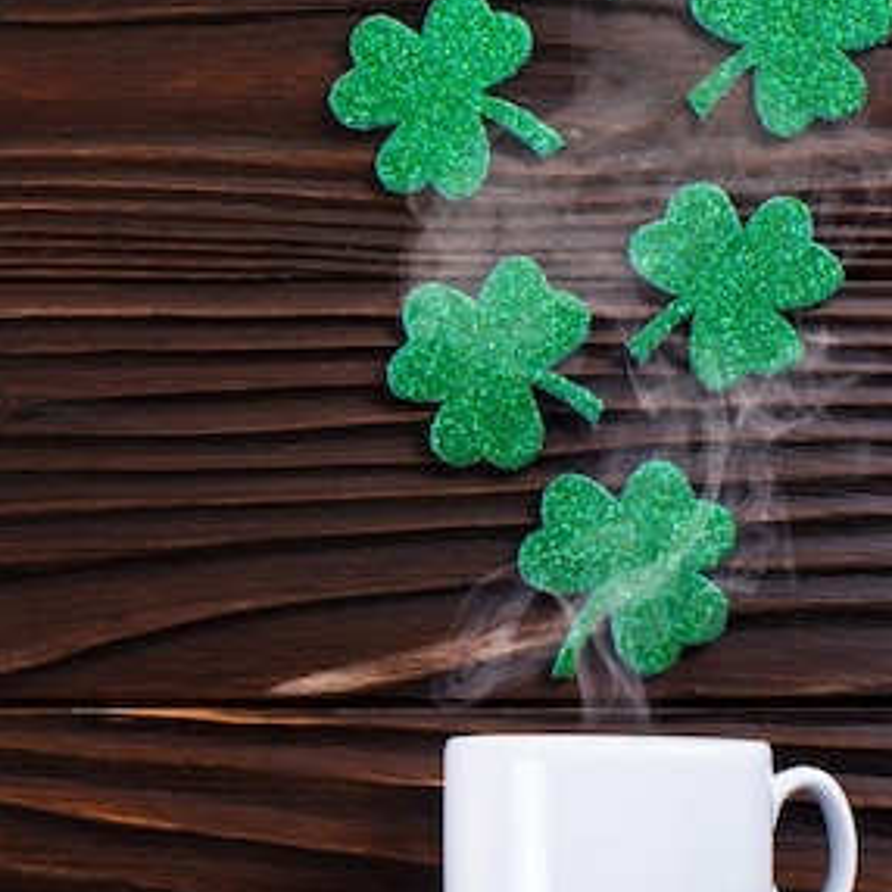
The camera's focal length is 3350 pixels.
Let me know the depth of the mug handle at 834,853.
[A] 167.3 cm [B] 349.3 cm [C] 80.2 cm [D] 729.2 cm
[C]
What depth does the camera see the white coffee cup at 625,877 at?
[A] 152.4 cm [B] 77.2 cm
[B]
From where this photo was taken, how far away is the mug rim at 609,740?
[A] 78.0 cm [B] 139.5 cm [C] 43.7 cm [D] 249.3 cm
[A]
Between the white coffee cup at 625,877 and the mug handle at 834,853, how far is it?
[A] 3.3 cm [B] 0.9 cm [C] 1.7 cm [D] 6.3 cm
[D]
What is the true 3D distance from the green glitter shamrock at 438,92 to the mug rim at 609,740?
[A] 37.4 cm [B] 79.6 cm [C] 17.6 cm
[C]
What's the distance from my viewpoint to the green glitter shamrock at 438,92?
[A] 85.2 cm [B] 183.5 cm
[A]
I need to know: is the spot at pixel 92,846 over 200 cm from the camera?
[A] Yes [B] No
[B]
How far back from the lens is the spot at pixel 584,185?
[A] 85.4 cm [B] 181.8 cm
[A]
